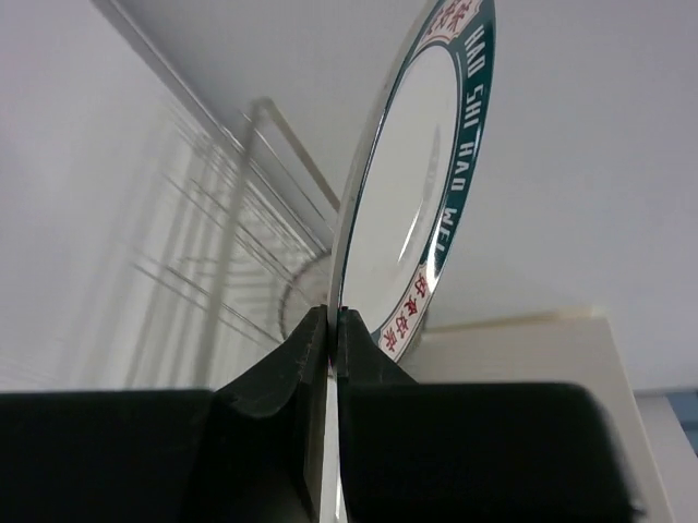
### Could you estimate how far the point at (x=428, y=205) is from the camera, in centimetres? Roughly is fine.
20 centimetres

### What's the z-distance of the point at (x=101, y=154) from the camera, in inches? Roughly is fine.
15 inches

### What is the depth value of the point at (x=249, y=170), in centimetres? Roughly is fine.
60 centimetres

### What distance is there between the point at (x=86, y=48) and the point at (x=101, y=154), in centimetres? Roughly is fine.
10 centimetres

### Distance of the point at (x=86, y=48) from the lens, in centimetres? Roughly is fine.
37 centimetres

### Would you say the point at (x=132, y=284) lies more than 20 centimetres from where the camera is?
yes

